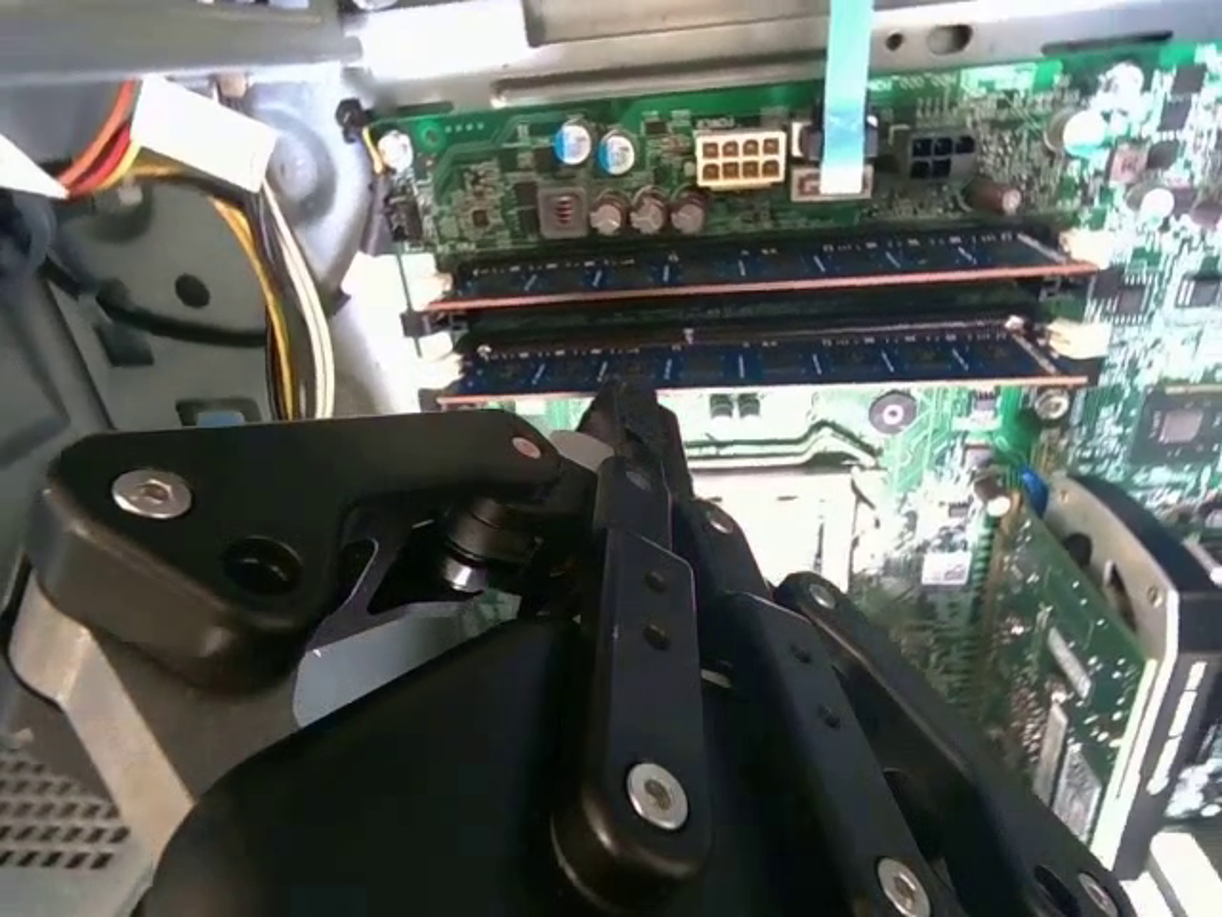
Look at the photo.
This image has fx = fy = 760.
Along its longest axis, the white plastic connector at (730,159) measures 2 cm.
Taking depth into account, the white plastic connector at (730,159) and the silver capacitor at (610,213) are 3 cm apart.
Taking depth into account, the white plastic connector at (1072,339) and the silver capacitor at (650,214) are 10 cm apart.
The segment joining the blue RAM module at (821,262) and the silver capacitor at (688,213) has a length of 3 cm.
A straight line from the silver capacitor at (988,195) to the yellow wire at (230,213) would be 18 cm long.
